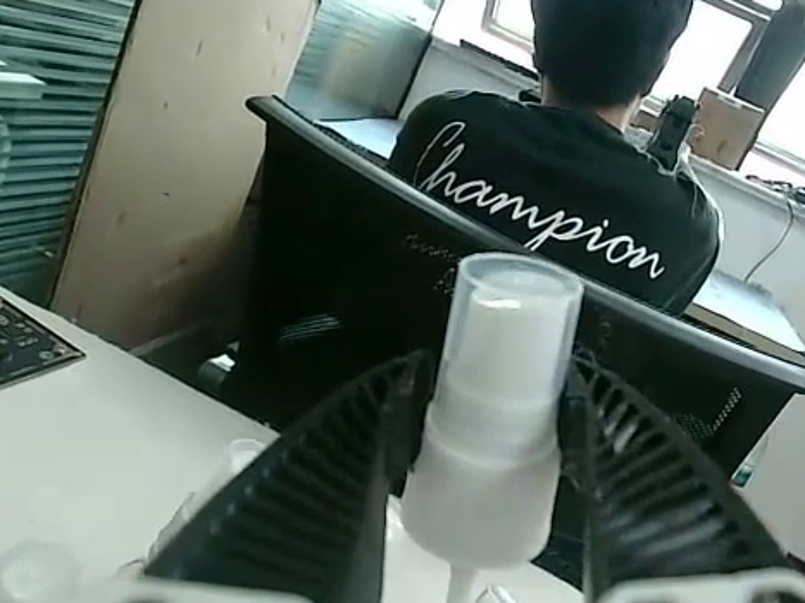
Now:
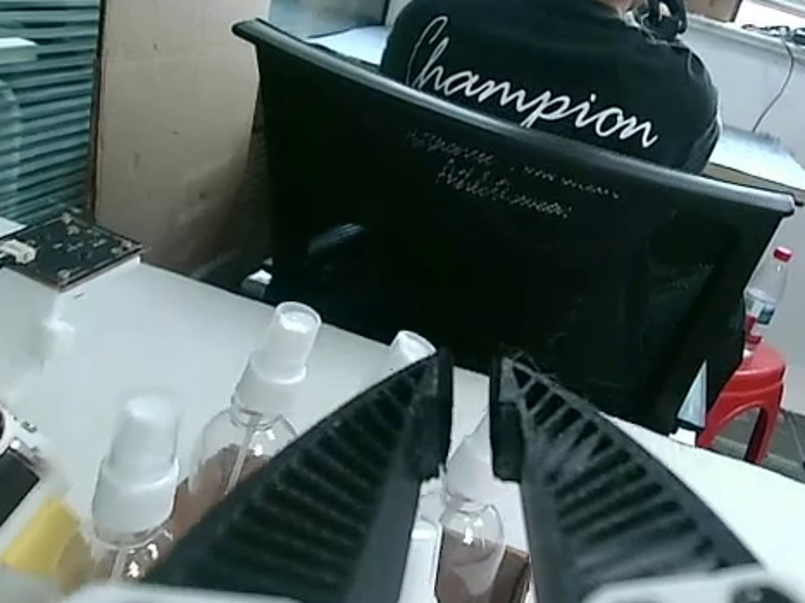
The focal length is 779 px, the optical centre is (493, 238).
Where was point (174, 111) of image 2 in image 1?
[171, 171]
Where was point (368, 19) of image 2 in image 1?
[382, 111]
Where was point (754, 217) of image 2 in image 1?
[765, 388]
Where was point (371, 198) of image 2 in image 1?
[358, 297]
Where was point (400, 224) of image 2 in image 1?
[384, 329]
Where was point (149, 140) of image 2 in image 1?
[138, 196]
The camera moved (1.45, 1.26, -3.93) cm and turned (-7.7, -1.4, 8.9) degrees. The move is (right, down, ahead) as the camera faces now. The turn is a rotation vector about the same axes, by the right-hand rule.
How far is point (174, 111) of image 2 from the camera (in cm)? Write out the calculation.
Same point in image 1: (171, 171)
Lens distortion: small
Corrected for the turn = (171, 171) rotated by (7.7, 1.4, -8.9) degrees = (173, 115)
Shift in y = 115 - 111 = 4 px, too small to triangulate
Estimated depth ≈ 130.8 cm
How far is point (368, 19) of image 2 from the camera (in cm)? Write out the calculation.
Same point in image 1: (382, 111)
Lens distortion: small
Corrected for the turn = (382, 111) rotated by (7.7, 1.4, -8.9) degrees = (371, 20)
Shift in x = 371 - 368 = 3 px, too small to triangulate
Estimated depth ≈ 213.0 cm
